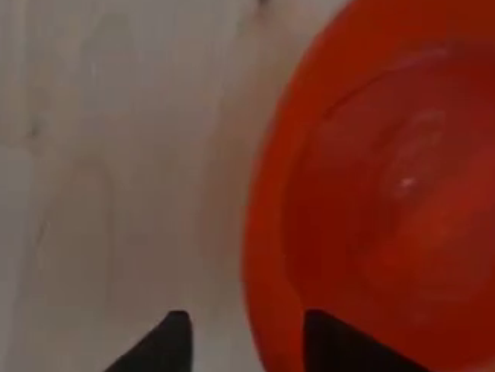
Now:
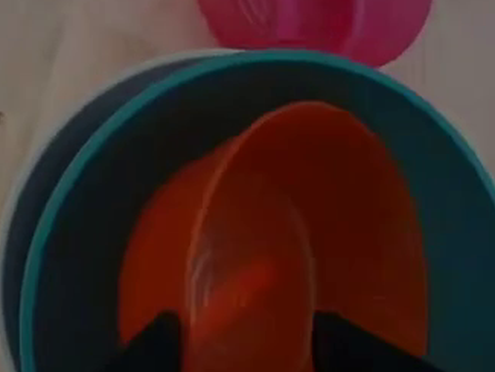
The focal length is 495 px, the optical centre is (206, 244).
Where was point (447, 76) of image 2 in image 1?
out of view
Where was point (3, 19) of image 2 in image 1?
out of view
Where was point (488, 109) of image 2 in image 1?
out of view
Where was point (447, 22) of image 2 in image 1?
out of view
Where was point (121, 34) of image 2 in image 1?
out of view
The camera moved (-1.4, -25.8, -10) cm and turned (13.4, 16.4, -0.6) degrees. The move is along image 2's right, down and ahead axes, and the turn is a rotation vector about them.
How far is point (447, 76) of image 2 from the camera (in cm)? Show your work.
Same point in image 1: out of view, so can't triangulate
Estimated depth: about 29.9 cm
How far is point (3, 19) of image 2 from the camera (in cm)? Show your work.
Same point in image 1: out of view, so can't triangulate
Estimated depth: about 21.8 cm
